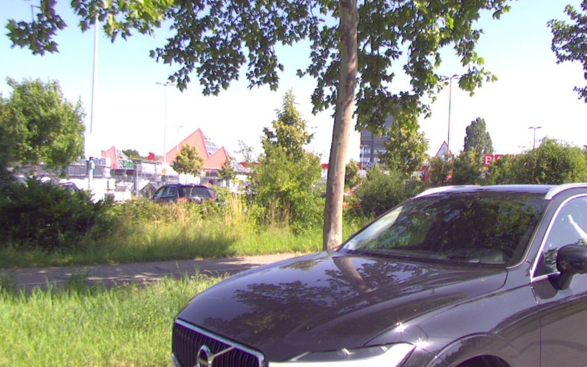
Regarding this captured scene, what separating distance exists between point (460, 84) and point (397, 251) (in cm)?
658

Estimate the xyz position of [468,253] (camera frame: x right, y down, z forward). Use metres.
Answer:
(1.47, 0.56, 4.44)

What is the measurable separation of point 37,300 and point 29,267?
5186mm

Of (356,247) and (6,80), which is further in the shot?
(6,80)

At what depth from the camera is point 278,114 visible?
26118 mm

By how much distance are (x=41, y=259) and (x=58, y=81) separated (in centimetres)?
2389

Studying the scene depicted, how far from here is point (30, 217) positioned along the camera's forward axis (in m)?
12.1

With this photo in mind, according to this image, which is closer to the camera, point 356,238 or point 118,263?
point 356,238

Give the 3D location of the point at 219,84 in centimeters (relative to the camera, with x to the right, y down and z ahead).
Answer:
(-140, -185, 1082)

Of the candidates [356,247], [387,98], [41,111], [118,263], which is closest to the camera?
[356,247]

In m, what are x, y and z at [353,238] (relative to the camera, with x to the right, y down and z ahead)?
(0.48, 0.41, 4.21)

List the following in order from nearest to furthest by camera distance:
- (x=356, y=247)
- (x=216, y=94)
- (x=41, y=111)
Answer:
(x=356, y=247) → (x=216, y=94) → (x=41, y=111)

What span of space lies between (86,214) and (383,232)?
10445mm

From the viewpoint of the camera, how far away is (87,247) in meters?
12.6

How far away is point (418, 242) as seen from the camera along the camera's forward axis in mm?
4570

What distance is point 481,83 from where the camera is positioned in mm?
9302

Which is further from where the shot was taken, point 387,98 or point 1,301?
point 387,98

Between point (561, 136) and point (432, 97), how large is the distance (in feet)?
55.1

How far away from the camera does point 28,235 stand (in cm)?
1233

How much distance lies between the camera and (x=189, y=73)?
9252mm

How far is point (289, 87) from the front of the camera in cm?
2610

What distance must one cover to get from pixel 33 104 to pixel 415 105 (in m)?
27.5

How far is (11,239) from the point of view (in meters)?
12.2
